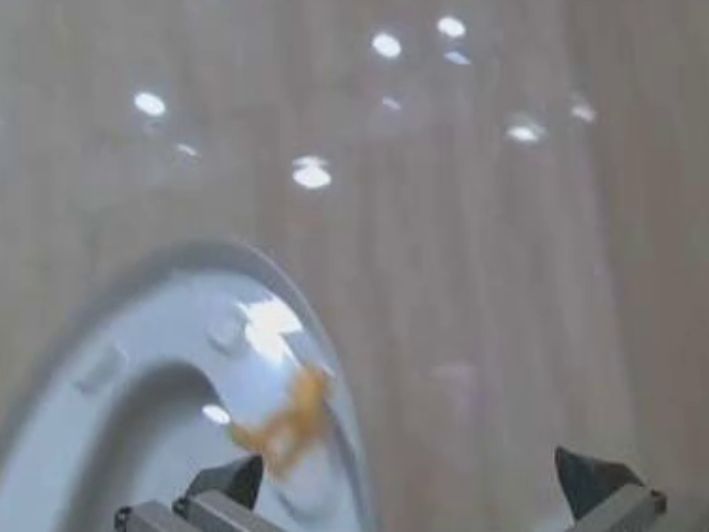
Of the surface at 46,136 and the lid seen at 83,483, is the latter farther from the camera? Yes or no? No.
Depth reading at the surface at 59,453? 0.552 metres.
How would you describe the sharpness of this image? The image is rather blurry, with fine details softened throughout.
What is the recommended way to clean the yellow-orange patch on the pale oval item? Wipe gently with a disposable cloth.
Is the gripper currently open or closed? The gripper is open, with its two fingers set well apart.
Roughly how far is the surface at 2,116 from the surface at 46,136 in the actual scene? 0.077 metres.
